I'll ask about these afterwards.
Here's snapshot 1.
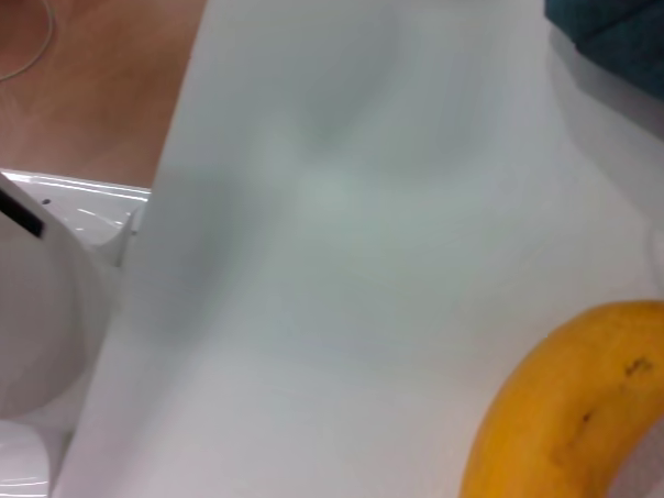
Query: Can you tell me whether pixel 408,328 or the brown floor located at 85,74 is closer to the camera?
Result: pixel 408,328
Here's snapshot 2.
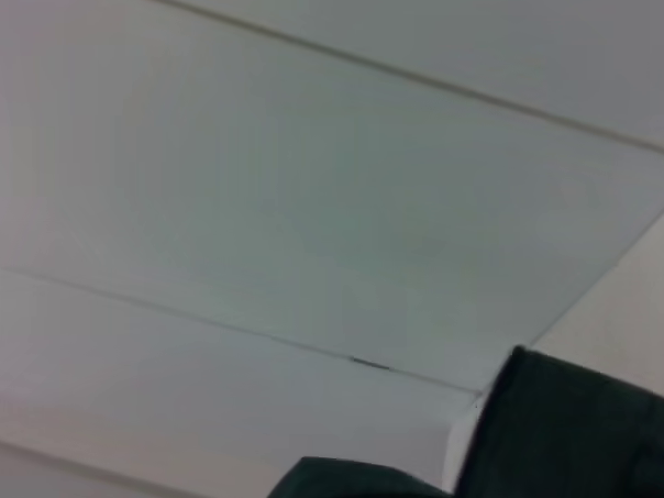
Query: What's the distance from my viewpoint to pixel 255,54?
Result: approx. 41.4 centimetres
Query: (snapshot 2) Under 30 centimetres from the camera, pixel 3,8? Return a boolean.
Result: false
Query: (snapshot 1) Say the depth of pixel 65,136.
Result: approx. 125.1 centimetres
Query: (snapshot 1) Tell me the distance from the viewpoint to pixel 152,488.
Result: approx. 21.9 centimetres
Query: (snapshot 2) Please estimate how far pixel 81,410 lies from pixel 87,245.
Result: approx. 45.4 centimetres
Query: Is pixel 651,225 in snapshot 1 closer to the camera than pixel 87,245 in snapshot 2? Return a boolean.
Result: true
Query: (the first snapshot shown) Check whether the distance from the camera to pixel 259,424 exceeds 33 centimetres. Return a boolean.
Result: false
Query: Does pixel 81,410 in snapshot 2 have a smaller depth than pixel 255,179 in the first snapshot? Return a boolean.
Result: false
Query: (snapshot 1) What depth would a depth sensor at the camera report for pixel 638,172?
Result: approx. 22.8 centimetres
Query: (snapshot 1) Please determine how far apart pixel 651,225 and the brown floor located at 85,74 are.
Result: approx. 125.0 centimetres
